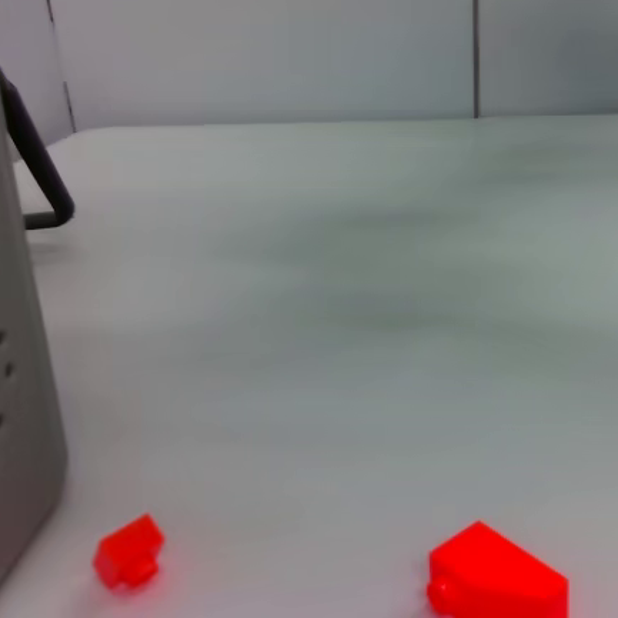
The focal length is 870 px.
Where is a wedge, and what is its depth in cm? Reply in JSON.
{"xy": [495, 577], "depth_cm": 22.1}
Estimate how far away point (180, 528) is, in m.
0.27
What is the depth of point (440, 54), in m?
0.75
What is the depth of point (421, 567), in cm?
24.7
